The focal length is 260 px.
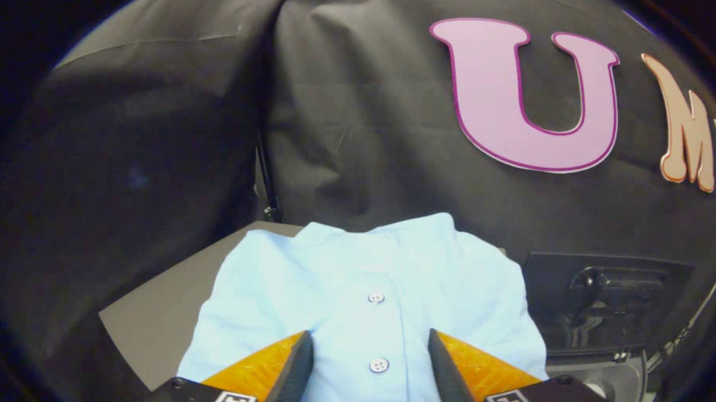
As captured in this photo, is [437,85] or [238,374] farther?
[437,85]

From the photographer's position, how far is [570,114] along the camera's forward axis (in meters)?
0.28

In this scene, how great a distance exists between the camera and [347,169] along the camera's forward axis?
1.559ft

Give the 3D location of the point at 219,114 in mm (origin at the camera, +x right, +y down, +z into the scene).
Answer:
(-230, -173, 362)

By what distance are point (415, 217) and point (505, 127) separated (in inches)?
9.52

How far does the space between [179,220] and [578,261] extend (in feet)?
1.81

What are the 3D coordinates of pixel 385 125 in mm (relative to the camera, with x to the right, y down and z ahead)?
(44, -149, 422)

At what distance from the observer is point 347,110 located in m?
0.43

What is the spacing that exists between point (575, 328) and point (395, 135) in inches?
18.06

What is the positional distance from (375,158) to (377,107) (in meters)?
0.10

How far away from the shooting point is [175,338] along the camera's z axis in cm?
14.6

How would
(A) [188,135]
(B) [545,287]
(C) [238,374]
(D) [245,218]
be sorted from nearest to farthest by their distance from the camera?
(C) [238,374] < (B) [545,287] < (A) [188,135] < (D) [245,218]

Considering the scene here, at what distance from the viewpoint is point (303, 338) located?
11.7 centimetres

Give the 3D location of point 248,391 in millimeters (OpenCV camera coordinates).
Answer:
(-46, 81, 65)

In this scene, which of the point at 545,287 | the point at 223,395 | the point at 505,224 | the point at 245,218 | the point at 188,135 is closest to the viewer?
the point at 223,395

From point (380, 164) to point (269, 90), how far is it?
0.29 m

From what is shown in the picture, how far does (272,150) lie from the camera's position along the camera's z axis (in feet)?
1.70

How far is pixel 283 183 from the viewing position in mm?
537

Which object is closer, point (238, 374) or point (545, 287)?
point (238, 374)

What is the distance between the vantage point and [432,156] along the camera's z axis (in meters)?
0.41

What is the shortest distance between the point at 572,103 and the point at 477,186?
24.2cm

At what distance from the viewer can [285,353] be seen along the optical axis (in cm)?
10.2

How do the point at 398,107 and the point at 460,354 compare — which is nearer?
the point at 460,354
